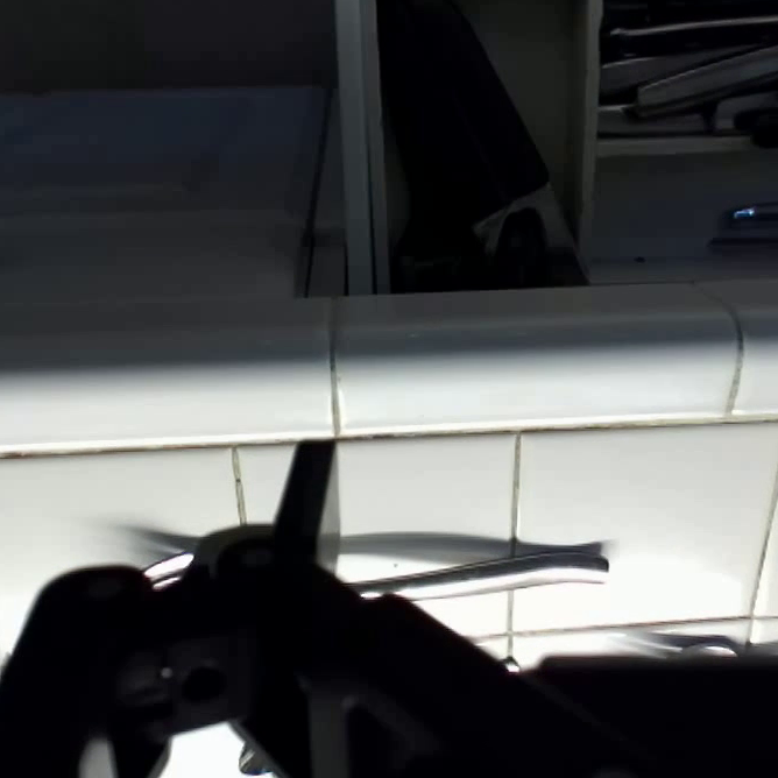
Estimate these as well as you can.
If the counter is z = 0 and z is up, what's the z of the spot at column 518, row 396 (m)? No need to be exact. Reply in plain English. It's 0.00 meters up.
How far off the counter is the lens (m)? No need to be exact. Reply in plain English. It's 0.29 meters up.
